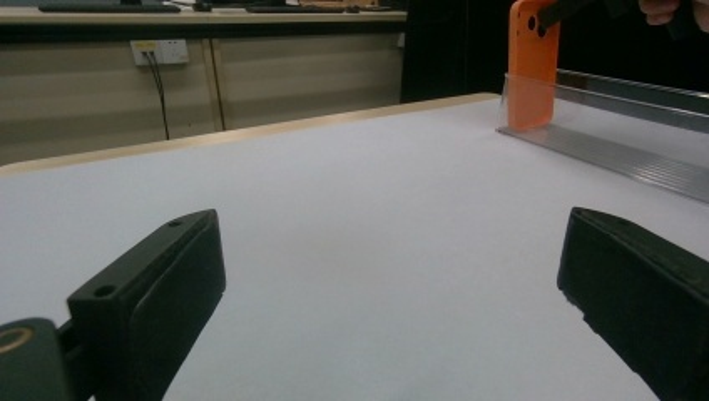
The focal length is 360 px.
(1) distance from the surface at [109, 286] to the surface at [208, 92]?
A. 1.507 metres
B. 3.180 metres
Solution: A
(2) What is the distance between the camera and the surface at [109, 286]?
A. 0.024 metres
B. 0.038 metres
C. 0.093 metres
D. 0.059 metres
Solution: D
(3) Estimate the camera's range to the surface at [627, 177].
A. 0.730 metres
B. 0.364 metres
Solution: B
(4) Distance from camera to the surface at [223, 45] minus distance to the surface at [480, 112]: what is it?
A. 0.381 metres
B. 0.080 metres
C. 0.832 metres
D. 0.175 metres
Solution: C
